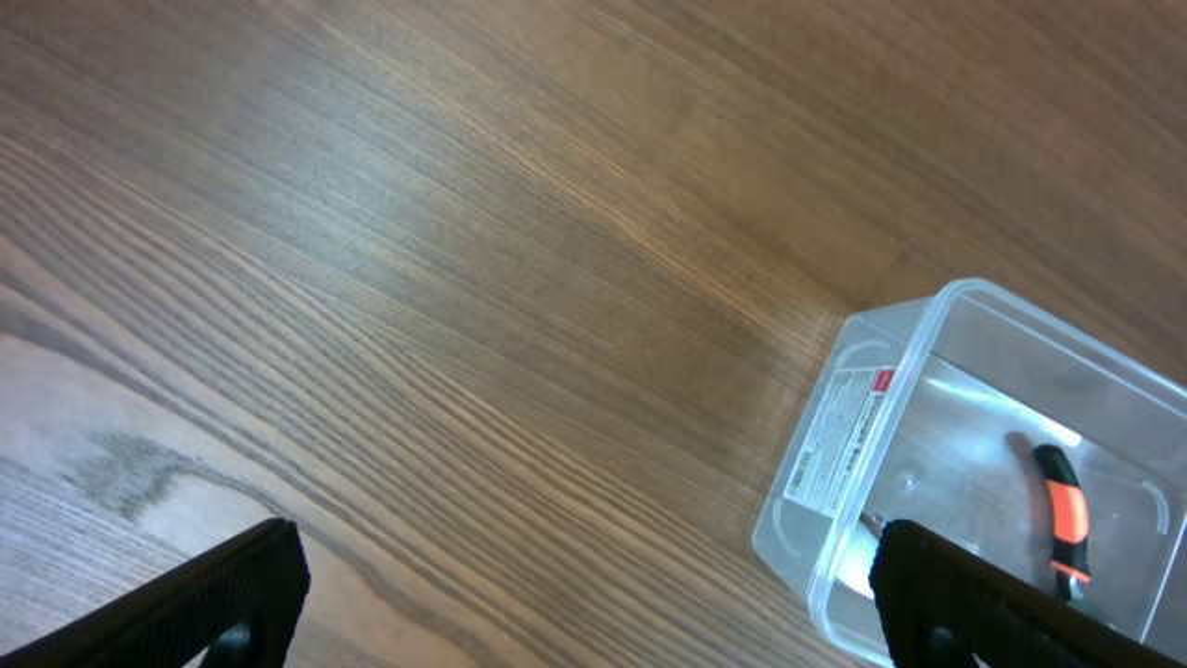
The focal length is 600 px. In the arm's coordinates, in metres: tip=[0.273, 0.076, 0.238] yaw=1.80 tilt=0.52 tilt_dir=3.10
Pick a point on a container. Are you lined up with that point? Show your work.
Container: at (961, 381)
Spot straight below the gripper: (526, 412)
Gap right in the picture ≈ 0.277 m
Gap up in the picture ≈ 0.018 m
Picture right, in the arm's axes = (cos(yaw), sin(yaw)) = (cos(1.80), sin(1.80)) = (-0.227, 0.974)
Picture up, in the arm's axes = (-sin(yaw), cos(yaw)) = (-0.974, -0.227)
Move = gap right × picture right + gap up × picture up = 0.277 × (-0.227, 0.974) + 0.018 × (-0.974, -0.227) = (-0.080, 0.266) m
Goal = tip + move = (0.273, 0.076) + (-0.080, 0.266) = (0.193, 0.342) m
Distance to move = √((-0.080)² + 0.266²) = 0.278 m
Lined up (within 0.02 m)? 0.278 ≥ 0.02, so no
